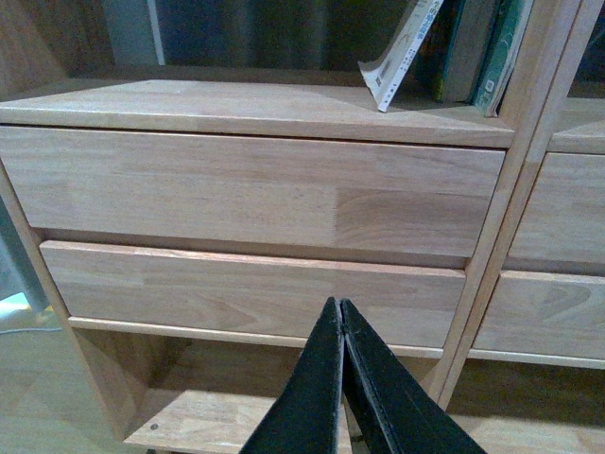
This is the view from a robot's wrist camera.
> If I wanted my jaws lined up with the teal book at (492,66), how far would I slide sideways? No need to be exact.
right 197mm
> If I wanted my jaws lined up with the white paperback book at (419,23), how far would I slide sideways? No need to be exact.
right 110mm
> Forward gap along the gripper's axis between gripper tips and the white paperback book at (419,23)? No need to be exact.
356mm
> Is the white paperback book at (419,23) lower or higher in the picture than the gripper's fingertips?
higher
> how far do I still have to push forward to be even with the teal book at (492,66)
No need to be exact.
360mm
